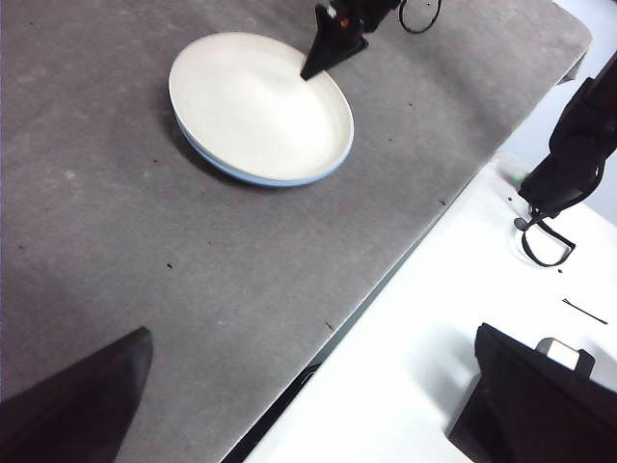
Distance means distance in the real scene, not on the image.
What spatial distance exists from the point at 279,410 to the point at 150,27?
0.48 m

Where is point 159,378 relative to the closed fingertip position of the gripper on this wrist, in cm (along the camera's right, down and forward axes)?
(-12.6, 8.8, 23.0)

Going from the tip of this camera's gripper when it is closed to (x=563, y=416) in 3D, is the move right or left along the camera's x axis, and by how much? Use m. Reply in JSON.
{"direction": "right", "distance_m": 0.046}

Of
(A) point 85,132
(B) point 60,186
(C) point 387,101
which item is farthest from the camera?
(C) point 387,101

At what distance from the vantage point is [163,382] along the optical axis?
0.35m

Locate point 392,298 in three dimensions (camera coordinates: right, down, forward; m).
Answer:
(0.078, 0.067, 0.442)

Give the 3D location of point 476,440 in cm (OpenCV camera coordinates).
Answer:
(14.0, 18.1, 38.2)

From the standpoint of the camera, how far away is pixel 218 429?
0.34 meters

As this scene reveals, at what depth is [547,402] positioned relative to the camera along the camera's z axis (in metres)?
0.09

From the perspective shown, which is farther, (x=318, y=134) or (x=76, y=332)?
(x=318, y=134)

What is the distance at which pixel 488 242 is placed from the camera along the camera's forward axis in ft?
1.66

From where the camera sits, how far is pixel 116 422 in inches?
4.07

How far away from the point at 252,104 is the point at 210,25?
0.508ft

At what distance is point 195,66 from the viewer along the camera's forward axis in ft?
1.62

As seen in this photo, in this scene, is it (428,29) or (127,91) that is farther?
(428,29)

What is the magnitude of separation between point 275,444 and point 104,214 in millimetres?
255

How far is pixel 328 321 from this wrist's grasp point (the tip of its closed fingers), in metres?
0.29

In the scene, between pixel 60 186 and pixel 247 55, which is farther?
pixel 247 55

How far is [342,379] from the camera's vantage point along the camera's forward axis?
388 millimetres

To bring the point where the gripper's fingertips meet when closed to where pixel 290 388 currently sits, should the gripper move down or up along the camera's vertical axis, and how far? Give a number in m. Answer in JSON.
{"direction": "down", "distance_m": 0.105}

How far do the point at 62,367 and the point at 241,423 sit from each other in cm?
14.5

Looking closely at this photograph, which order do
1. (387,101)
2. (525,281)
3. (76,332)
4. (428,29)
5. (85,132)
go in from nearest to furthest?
1. (76,332)
2. (85,132)
3. (525,281)
4. (387,101)
5. (428,29)

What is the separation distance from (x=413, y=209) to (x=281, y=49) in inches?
10.15

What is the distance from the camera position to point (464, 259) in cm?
48.6

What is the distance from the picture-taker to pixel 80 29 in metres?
0.52

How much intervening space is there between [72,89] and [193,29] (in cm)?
17.8

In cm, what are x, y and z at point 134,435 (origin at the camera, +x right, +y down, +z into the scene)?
(-13.6, 15.3, 33.0)
